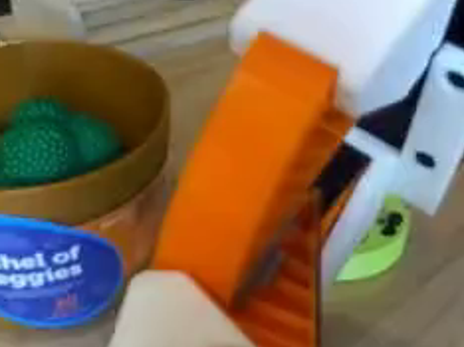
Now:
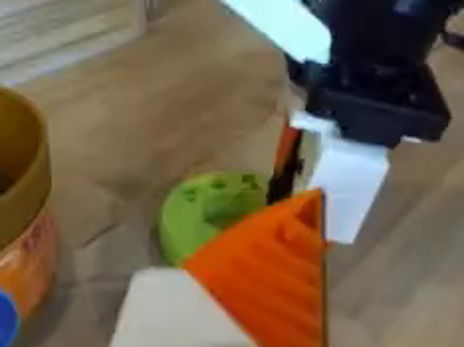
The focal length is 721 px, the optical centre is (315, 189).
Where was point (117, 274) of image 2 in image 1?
hidden
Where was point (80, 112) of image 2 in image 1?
[192, 90]
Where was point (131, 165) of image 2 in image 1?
hidden
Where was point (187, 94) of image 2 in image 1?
hidden
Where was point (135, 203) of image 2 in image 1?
hidden
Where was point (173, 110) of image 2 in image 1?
hidden
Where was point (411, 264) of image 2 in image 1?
out of view
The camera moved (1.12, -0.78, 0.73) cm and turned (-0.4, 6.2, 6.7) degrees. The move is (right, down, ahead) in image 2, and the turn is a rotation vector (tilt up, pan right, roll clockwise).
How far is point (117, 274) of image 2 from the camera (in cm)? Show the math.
Same point in image 1: hidden, so can't triangulate
Estimated depth ≈ 40.6 cm
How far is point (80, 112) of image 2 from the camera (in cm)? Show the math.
Same point in image 1: (192, 90)
Lens distortion: small
Corrected for the turn = (192, 90) rotated by (0.4, -6.2, -6.7) degrees = (98, 102)
Disparity in x = 98 - 80 = 18 px
Pixels from centre = 98 - 315 = -217 px
Depth = (focal length × move right - pixels from centre × move ahead) / disparity = (721 × 1.12 - (-217) × 0.73) / 18 = (807.52 - (-158.41)) / 18 = 965.93 / 18 = 53.7 cm
